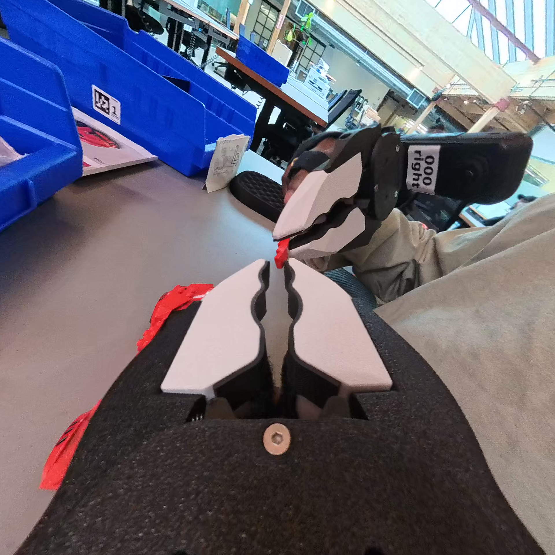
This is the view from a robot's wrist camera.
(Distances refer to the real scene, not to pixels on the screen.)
(1) Pixel (36, 173) to pixel (318, 302), how far? Reply in plain English.
Solution: A string stretched from pixel (36, 173) to pixel (318, 302) would measure 0.213 m.
(2) Need the closer of pixel (36, 173) and pixel (141, 32) to the camera. Reply in plain English.
Solution: Between pixel (141, 32) and pixel (36, 173), the nearer to the camera turns out to be pixel (36, 173).
(3) From where this photo was taken, how far away is pixel (458, 264)? Reply in plain English.
Solution: The distance from the camera to pixel (458, 264) comes out to 0.304 m.
(4) Tell me how far into the scene pixel (395, 17) sits, measured from the camera. Reply in plain English.
Solution: The distance from the camera to pixel (395, 17) comes out to 4.472 m.
(5) Find the depth of pixel (318, 302). Reply in plain English.
Solution: Pixel (318, 302) appears at a camera distance of 0.094 m.
(6) How far off is pixel (538, 378) from pixel (458, 264)? Reply in plain English.
Solution: The actual distance between pixel (458, 264) and pixel (538, 378) is close to 0.182 m.
(7) Are the camera and pixel (70, 323) less than 0.24 m apart? True or false?
Solution: true
(8) Find the real distance, not the image one, between pixel (70, 323) and pixel (141, 32). Reply in plain English.
Solution: Measured point to point, pixel (70, 323) and pixel (141, 32) are 0.555 m apart.
